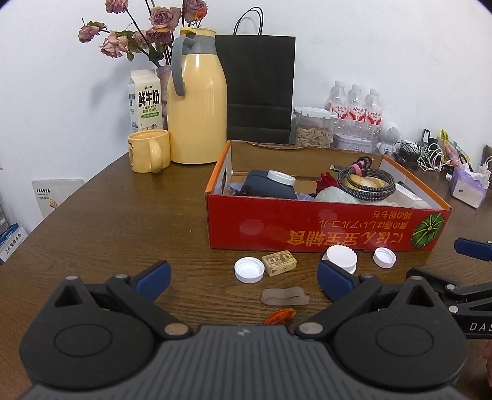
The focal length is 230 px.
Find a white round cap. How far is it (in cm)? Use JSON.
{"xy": [248, 268], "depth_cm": 22.5}
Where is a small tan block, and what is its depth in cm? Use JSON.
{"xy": [282, 261], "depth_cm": 23.1}
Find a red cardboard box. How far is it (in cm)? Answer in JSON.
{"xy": [241, 222], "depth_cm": 23.8}
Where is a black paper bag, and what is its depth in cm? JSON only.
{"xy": [257, 63], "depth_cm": 51.6}
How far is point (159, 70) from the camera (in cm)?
51.5
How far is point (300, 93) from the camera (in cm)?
64.5
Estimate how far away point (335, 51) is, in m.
0.563
